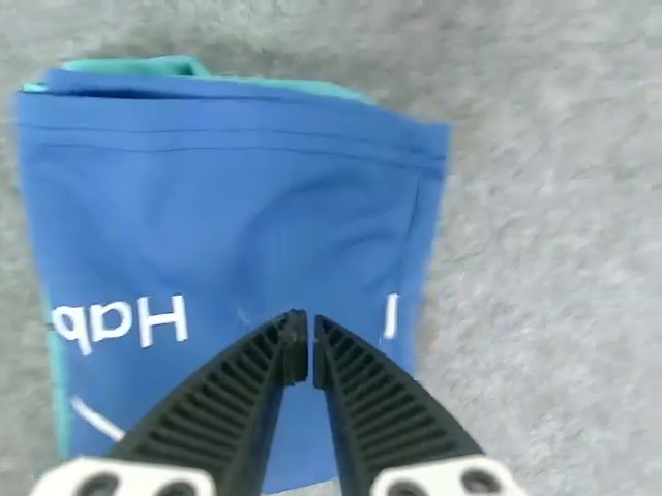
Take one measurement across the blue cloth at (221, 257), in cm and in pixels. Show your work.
Physical size ≈ 16.9 cm
Endpoints: (33, 245), (422, 270)
Apparent size = √((422 - 33)² + (270 - 245)²) = 390 px
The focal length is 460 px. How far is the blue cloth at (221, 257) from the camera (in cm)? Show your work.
Distance = focal length × physical size / apparent size = 460 × 16.9 / 390 = 19.9 cm
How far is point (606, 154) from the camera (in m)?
0.261
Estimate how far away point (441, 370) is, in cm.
25.3
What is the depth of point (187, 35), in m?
0.208
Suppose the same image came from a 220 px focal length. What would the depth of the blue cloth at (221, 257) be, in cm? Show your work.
Distance = focal length × physical size / apparent size = 220 × 16.9 / 390 = 9.5 cm
